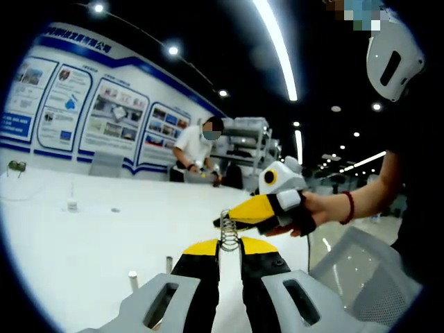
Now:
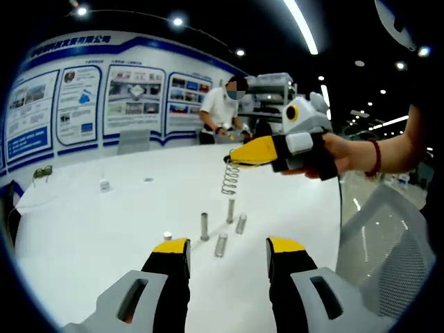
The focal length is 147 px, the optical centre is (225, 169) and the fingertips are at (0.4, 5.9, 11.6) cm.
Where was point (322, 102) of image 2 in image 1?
[297, 165]
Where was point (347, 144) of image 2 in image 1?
[323, 200]
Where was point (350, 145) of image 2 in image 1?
[326, 200]
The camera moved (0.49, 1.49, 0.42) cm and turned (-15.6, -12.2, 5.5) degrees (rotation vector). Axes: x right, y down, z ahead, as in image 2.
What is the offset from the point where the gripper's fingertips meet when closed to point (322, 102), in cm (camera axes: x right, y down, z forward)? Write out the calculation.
Same point in image 1: (297, 165)
Lens distortion: too large to triangulate
Depth by eye ≈ 18.0 cm
Right of the camera ≈ 15.5 cm
Down from the camera ≈ -10.8 cm
Offset = (right, down, depth) - fingertips = (15.5, -10.8, 18.0) - (0.4, 5.9, 11.6) = (15.1, -16.7, 6.4) cm
Between the fingers? no
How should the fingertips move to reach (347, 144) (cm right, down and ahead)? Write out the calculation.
Same point in image 1: (323, 200)
Lens distortion: too large to triangulate
Depth by eye ≈ 17.5 cm
Right of the camera ≈ 19.7 cm
Down from the camera ≈ -4.1 cm
Offset = (right, down, depth) - fingertips = (19.7, -4.1, 17.5) - (0.4, 5.9, 11.6) = (19.3, -10.0, 5.9) cm
Between the fingers? no
